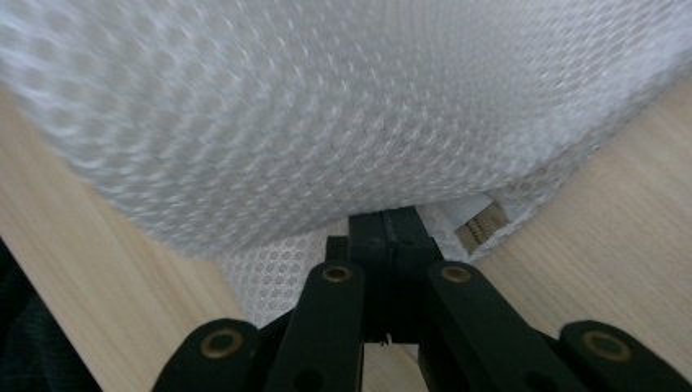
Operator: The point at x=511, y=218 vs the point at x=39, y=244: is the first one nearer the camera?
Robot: yep
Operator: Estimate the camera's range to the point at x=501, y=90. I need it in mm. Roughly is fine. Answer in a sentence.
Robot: Relative to the camera, the point at x=501, y=90 sits at a depth of 90 mm.
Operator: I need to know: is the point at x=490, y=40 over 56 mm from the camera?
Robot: yep
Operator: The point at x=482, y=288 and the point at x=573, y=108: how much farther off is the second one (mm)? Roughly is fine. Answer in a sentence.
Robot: Relative to the point at x=482, y=288, the point at x=573, y=108 is further back by 25 mm.
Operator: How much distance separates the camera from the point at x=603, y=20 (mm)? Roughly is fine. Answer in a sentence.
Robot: Along the camera's viewing axis, the point at x=603, y=20 is 88 mm out.
